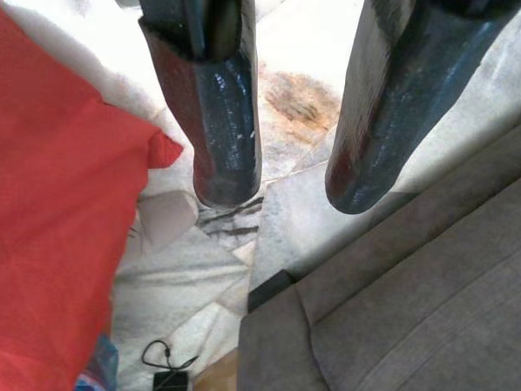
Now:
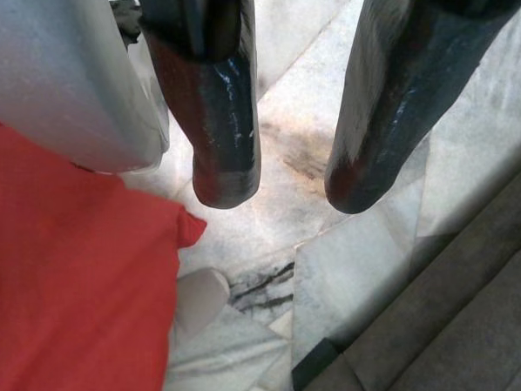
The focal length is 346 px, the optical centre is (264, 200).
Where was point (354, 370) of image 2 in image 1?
[300, 299]
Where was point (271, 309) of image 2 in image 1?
[236, 237]
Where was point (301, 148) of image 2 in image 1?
[284, 87]
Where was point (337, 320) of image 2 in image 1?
[296, 256]
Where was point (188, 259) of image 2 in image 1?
[162, 179]
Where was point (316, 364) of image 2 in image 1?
[270, 290]
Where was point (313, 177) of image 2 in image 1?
[292, 118]
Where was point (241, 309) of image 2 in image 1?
[208, 233]
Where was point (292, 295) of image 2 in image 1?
[257, 227]
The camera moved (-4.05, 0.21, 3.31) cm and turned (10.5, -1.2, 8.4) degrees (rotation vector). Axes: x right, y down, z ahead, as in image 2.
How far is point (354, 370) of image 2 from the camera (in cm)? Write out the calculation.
In image 1: (300, 299)
Lens distortion: small
Corrected for the turn = (300, 299) rotated by (-10.5, 1.2, -8.4) degrees = (330, 365)
Shift in x = 330 - 354 = -24 px
Pixels from centre = 330 - 264 = 66 px
Depth = (focal length * move right - pixels from centre * move ahead) / shift = (346 * (-4.05) - 66 * 3.31) / (-24) = (-1401.3 - 218.46) / (-24) = -1619.76 / (-24) = 67.5 cm
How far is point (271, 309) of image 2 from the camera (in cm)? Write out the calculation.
In image 1: (236, 237)
Lens distortion: small
Corrected for the turn = (236, 237) rotated by (-10.5, 1.2, -8.4) degrees = (253, 306)
Shift in x = 253 - 271 = -18 px
Pixels from centre = 253 - 264 = -11 px
Depth = (focal length * move right - pixels from centre * move ahead) / shift = (346 * (-4.05) - (-11) * 3.31) / (-18) = (-1401.3 - (-36.41)) / (-18) = -1364.89 / (-18) = 75.8 cm
